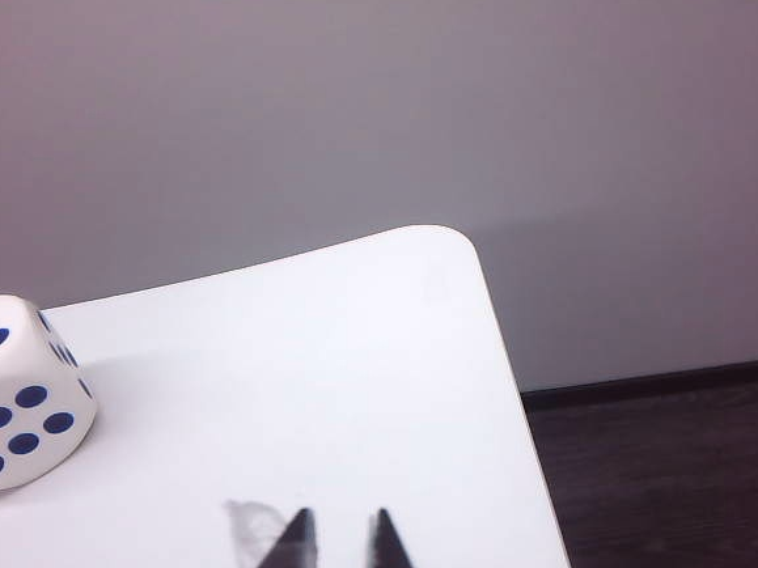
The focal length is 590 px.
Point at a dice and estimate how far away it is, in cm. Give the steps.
Pixel: (16, 393)
Edge pixels: (33, 305), (33, 480)
Size in pixels = 480 - 305 = 175 px
Actual size ≈ 10.2 cm
Distance = focal length · actual size / size in pixels = 590 · 10.2 / 175 = 34.4 cm
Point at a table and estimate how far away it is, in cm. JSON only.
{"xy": [297, 364], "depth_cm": 39.0}
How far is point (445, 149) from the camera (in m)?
0.796
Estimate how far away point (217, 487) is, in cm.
32.7
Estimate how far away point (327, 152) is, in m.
0.788
